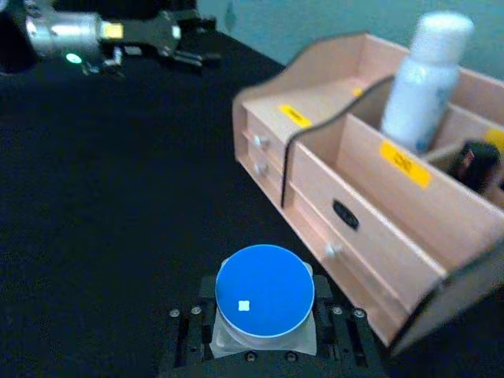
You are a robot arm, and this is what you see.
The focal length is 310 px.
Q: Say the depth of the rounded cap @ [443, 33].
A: It's 210 mm away.
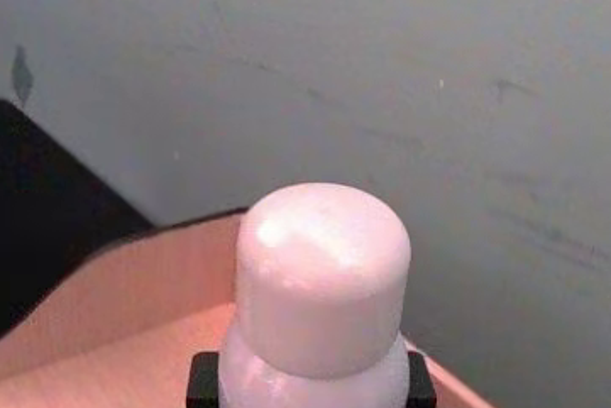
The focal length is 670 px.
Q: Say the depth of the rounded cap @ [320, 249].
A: It's 120 mm away.
